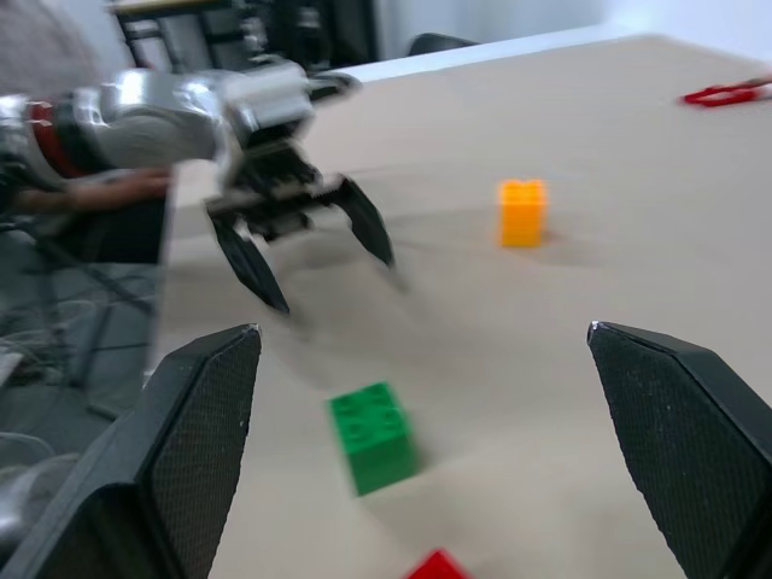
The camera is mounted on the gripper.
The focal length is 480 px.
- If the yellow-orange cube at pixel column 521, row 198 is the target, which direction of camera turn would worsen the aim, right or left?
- left
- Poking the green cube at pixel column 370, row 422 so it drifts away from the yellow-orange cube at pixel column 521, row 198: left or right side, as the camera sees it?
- right
